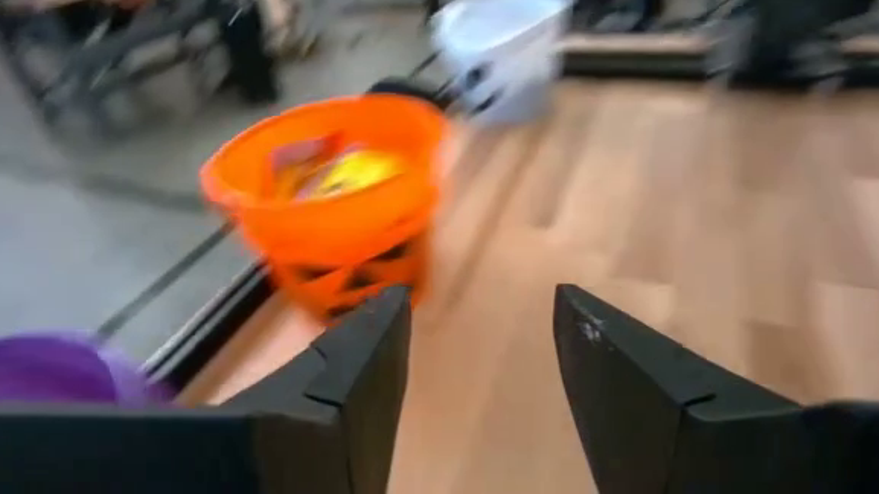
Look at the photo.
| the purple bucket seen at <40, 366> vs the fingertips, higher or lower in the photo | lower |
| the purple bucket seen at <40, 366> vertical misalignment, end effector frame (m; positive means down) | 0.070 |
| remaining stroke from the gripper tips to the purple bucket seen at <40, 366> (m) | 0.073 |
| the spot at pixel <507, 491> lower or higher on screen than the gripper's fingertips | lower |
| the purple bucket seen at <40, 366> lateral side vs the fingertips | left |
